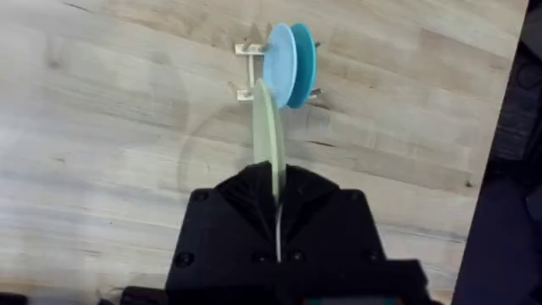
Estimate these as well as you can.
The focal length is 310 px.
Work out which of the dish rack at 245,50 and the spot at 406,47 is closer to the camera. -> dish rack at 245,50
